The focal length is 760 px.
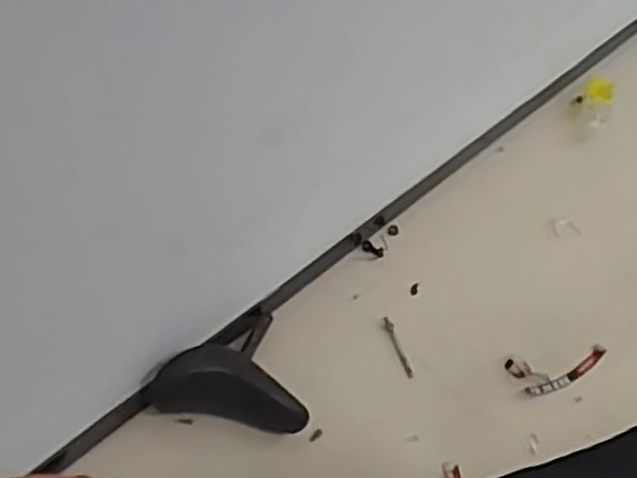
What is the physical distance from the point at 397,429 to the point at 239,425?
23.6 centimetres

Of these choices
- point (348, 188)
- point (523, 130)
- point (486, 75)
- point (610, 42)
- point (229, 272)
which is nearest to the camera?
point (229, 272)

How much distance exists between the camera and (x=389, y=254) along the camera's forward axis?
1.33 meters

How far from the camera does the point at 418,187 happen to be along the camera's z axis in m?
1.39

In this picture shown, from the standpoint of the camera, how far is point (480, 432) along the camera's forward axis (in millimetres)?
1150

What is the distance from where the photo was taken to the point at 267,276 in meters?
1.13

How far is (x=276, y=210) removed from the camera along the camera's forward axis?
104.5cm

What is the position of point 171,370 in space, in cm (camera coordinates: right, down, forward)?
(-20.7, 18.6, 106.6)

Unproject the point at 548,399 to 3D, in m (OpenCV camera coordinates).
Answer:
(0.350, 0.245, 1.183)

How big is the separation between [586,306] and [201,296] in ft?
2.19

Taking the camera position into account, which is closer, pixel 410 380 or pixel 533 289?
pixel 410 380

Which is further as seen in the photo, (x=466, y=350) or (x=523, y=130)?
(x=523, y=130)

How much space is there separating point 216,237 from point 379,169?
35.4 cm

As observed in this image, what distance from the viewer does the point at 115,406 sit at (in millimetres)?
1084

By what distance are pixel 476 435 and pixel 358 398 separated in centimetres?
18.1

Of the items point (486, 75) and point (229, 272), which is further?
point (486, 75)

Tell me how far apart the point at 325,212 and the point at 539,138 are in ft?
1.96

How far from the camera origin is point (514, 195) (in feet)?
4.76

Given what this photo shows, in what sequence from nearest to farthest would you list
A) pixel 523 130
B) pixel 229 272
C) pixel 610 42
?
1. pixel 229 272
2. pixel 523 130
3. pixel 610 42

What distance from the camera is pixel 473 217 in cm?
140.8

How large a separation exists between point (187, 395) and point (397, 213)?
52.3cm

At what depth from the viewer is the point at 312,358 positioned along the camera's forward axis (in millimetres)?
1202

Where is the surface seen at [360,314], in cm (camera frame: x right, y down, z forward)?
(6.9, 12.4, 126.3)
